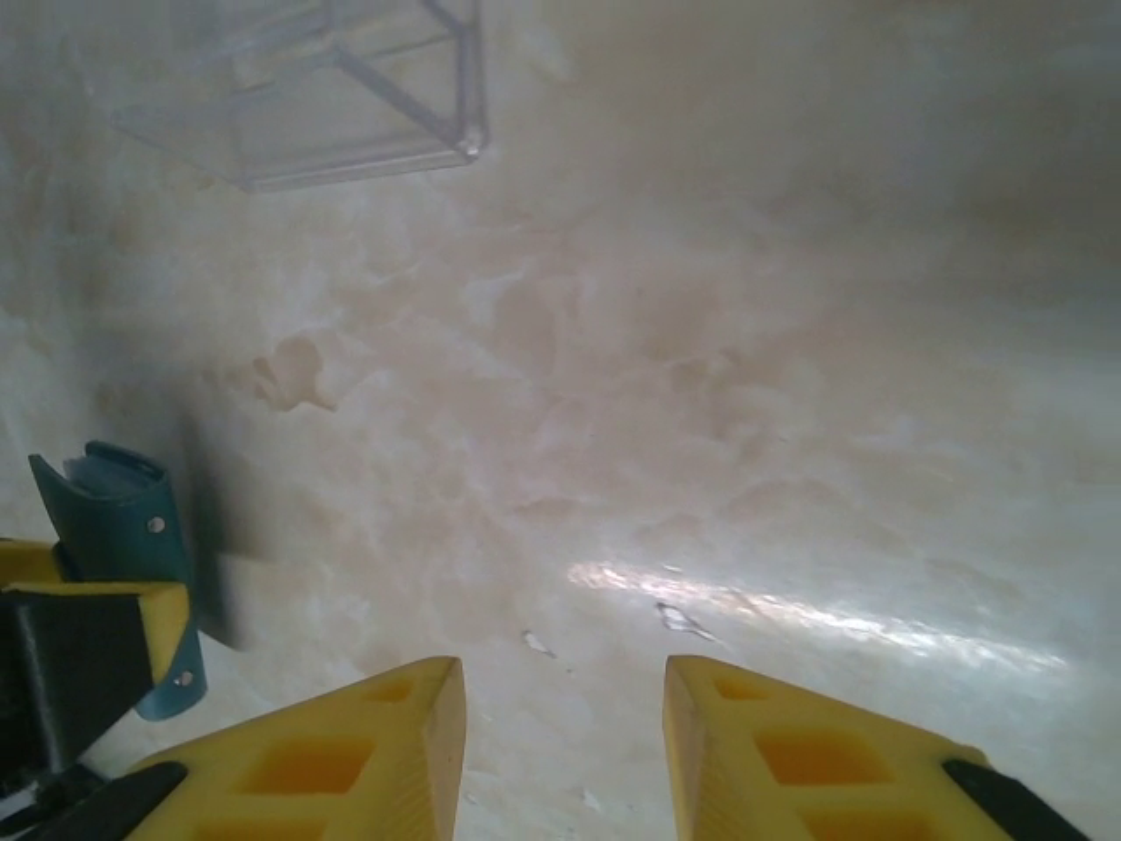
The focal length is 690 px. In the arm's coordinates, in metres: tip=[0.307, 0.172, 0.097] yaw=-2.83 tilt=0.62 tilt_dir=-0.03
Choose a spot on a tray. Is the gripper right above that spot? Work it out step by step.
Tray: pixel (316, 88)
Spot straight below the gripper: (766, 499)
Error right in the image ≈ -0.144 m
Error up in the image ≈ 0.106 m
Image right, in the arm's axes = (cos(yaw), sin(yaw)) = (cos(-2.83), sin(-2.83)) = (-0.952, -0.307)
Image up, in the arm's axes = (-sin(yaw), cos(yaw)) = (0.307, -0.952)
Move = error right × image right + error up × image up = -0.144 × (-0.952, -0.307) + 0.106 × (0.307, -0.952) = (0.170, -0.057) m
New position = tip + move = (0.307, 0.172) + (0.170, -0.057) = (0.477, 0.115) m
Length of the move = √(0.170² + (-0.057)²) = 0.179 m
Lined up (within 0.02 m)? 0.179 ≥ 0.02, so no
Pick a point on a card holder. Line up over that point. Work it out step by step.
Card holder: pixel (105, 508)
Spot straight below the gripper: (766, 499)
Error right in the image ≈ -0.225 m
Error up in the image ≈ -0.035 m
Image right, in the arm's axes = (cos(yaw), sin(yaw)) = (cos(-2.83), sin(-2.83)) = (-0.952, -0.307)
Image up, in the arm's axes = (-sin(yaw), cos(yaw)) = (0.307, -0.952)
Move = error right × image right + error up × image up = -0.225 × (-0.952, -0.307) + (-0.035) × (0.307, -0.952) = (0.203, 0.102) m
New position = tip + move = (0.307, 0.172) + (0.203, 0.102) = (0.510, 0.274) m
Length of the move = √(0.203² + 0.102²) = 0.227 m
Lined up to begin with (within 0.02 m)? 0.227 ≥ 0.02, so no
